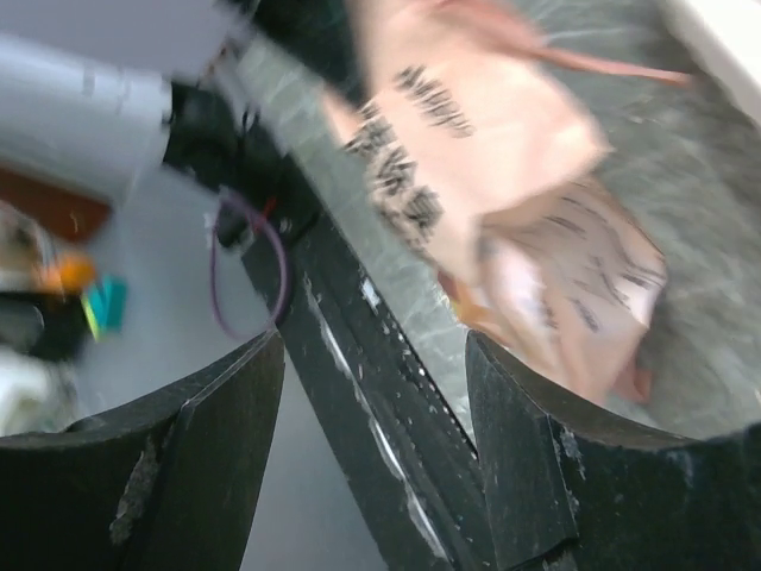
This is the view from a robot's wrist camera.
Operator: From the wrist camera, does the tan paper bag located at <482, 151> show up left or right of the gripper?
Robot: I'm going with right.
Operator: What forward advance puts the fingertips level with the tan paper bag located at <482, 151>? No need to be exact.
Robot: About 105 millimetres along the axis.
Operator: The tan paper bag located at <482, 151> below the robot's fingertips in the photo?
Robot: No.
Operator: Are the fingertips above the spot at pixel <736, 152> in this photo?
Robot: No.
